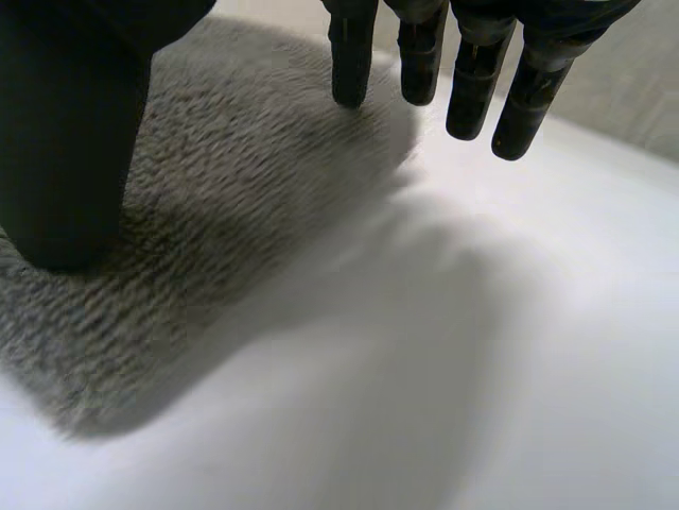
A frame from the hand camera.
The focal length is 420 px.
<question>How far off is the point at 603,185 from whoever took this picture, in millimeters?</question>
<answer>399</answer>
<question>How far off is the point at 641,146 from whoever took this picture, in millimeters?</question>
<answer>495</answer>
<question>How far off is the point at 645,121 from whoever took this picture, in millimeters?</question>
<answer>487</answer>
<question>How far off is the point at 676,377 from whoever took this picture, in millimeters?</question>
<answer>245</answer>
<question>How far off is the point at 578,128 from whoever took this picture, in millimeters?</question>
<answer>533</answer>
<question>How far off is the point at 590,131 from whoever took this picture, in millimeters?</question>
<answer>528</answer>
